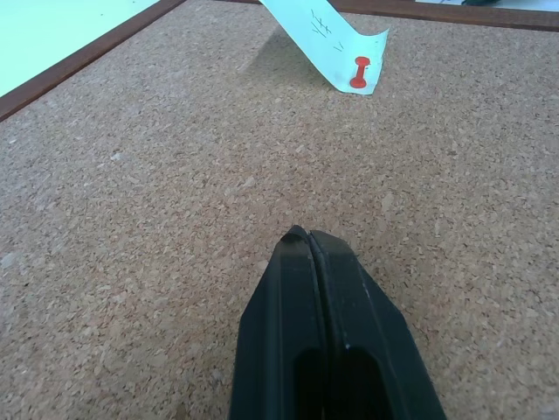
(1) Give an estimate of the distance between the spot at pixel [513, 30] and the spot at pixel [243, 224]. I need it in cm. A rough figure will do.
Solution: 18 centimetres.
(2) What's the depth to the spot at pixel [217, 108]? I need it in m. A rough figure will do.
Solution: 0.16 metres.
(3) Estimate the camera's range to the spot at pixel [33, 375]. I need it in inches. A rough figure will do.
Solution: 4 inches.
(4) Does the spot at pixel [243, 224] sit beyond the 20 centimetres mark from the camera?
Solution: Nope.
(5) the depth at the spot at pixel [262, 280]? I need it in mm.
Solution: 81 millimetres.
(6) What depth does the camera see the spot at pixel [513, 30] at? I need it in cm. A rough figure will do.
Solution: 18 centimetres.
